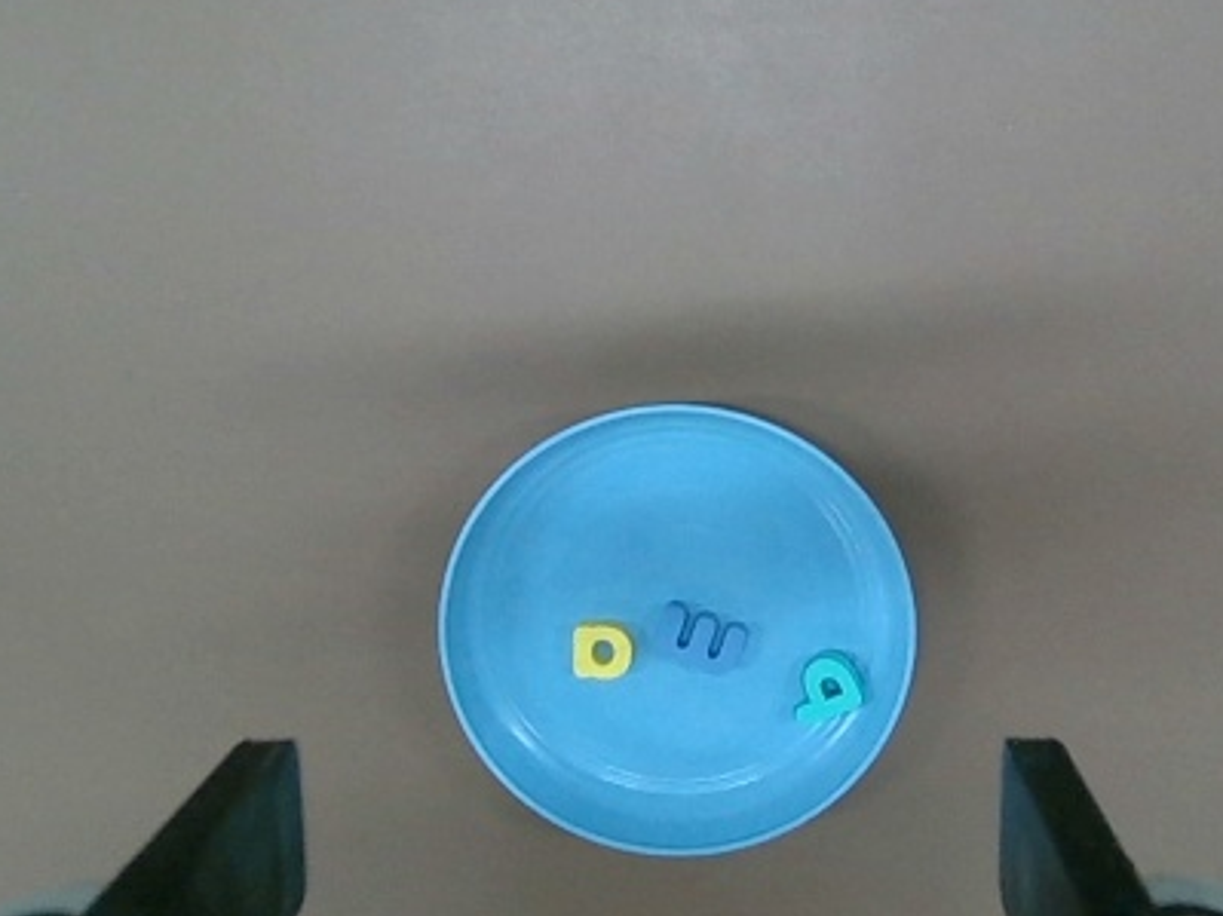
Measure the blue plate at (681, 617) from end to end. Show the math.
Real size ≈ 20.0 cm
Opposite edges: (439, 629), (914, 629)
Apparent size = 914 − 439 = 475 px
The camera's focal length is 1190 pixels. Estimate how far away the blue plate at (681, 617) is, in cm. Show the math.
Distance from the camera = focal length × real size / apparent size = 1190 × 20.0 / 475 = 50.1 cm
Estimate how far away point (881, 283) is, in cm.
50.1
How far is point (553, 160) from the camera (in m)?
0.495
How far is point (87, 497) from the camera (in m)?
0.515
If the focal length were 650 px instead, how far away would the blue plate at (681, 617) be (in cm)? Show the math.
Distance from the camera = focal length × real size / apparent size = 650 × 20.0 / 475 = 27.4 cm
